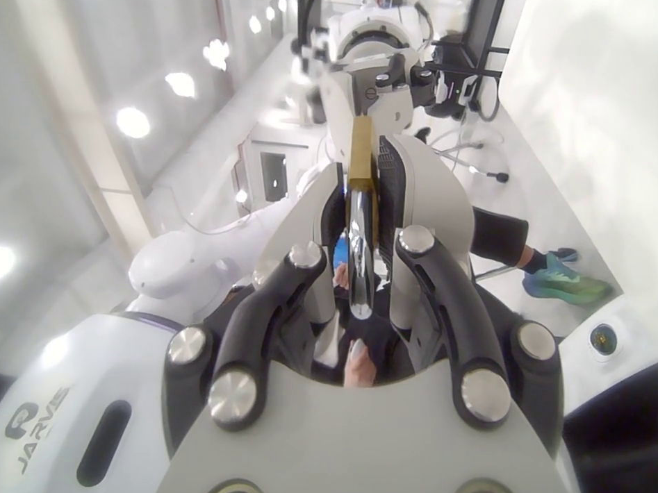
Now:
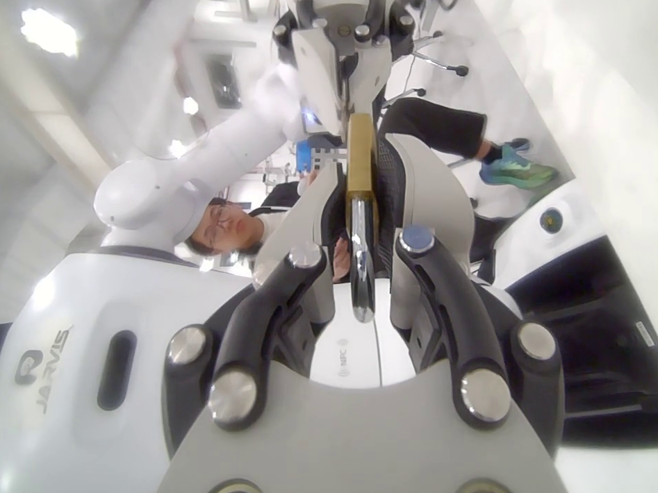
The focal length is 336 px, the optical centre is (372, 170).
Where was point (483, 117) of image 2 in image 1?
[525, 223]
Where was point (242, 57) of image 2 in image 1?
[294, 157]
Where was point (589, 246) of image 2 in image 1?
[648, 372]
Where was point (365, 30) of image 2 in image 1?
moved
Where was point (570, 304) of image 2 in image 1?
[634, 449]
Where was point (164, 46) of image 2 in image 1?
[228, 143]
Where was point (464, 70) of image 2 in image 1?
[504, 177]
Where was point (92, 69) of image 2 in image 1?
[163, 157]
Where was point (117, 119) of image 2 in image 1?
[173, 203]
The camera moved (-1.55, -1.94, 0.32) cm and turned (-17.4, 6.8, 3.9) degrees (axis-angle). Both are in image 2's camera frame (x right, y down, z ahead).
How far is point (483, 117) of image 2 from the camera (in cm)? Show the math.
Match in image 1: (525, 223)
Lens distortion: small
Corrected for the turn = (525, 223) rotated by (17.4, -6.8, -3.9) degrees = (479, 111)
Parallax in y = 111 - 117 = -6 px, too small to triangulate
Estimated depth: about 118.8 cm
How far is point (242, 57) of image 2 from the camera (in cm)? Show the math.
Match in image 1: (294, 157)
Lens distortion: small
Corrected for the turn = (294, 157) rotated by (17.4, -6.8, -3.9) degrees = (240, 55)
Parallax in x = 240 - 242 = -2 px, too small to triangulate
Estimated depth: about 447.4 cm
